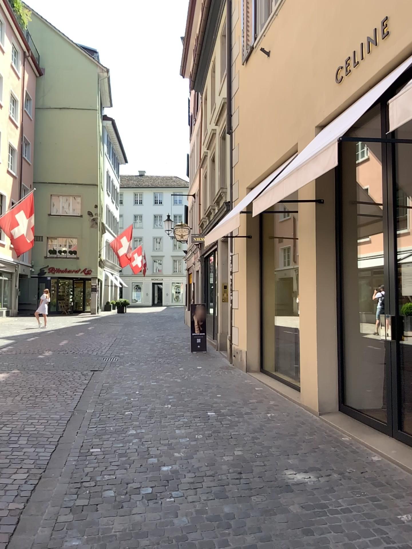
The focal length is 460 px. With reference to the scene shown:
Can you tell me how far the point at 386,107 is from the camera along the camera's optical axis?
2760mm

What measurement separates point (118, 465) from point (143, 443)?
528 millimetres

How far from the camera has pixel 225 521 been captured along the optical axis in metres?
2.98

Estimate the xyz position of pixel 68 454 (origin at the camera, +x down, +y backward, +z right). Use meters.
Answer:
(1.67, -4.20, -1.27)

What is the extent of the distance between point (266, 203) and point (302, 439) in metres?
2.37

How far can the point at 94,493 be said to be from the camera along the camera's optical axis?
344 cm

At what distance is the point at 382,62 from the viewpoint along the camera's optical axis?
4.18 m

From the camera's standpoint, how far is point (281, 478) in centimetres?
361

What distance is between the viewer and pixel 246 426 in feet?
16.1

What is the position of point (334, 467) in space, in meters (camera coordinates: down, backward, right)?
(1.62, -3.81, 1.06)

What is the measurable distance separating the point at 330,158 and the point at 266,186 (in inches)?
42.3

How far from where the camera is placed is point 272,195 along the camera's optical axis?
4512 millimetres

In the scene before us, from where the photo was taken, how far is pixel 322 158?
3684 millimetres

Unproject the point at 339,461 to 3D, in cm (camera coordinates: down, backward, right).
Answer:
(162, -394, 114)

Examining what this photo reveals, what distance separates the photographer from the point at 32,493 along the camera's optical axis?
136 inches
